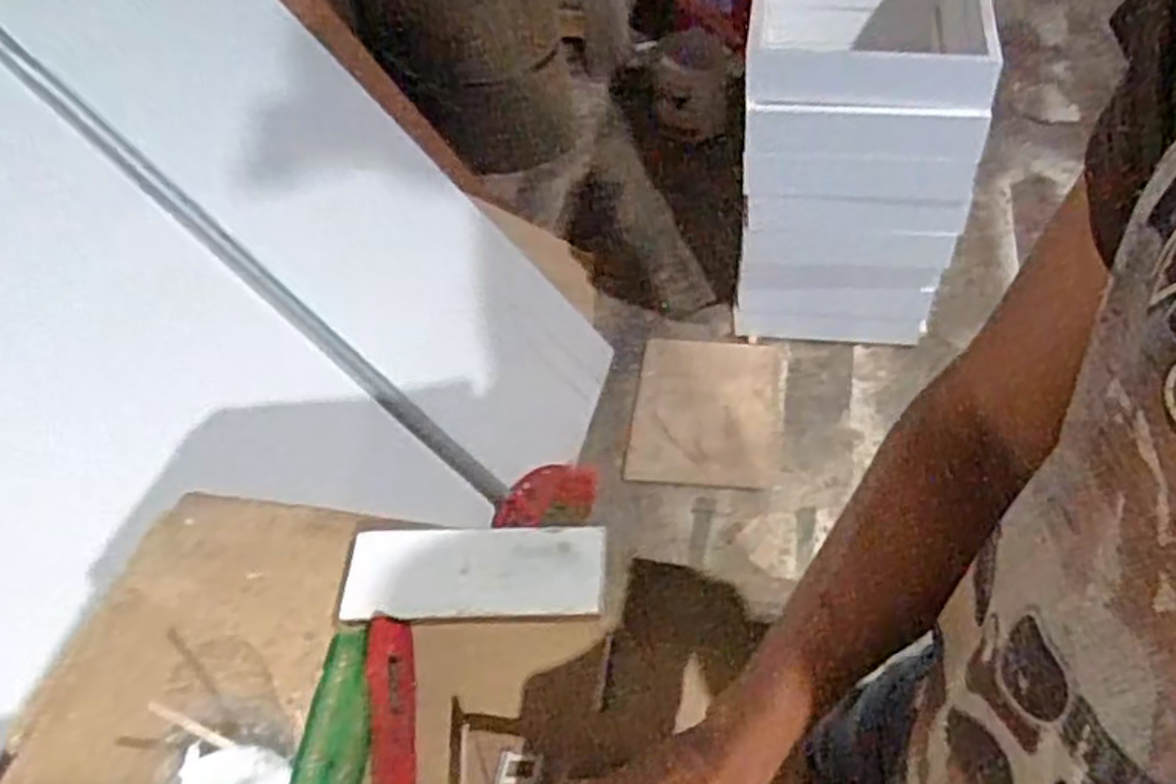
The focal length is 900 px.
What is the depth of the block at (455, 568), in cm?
69.2
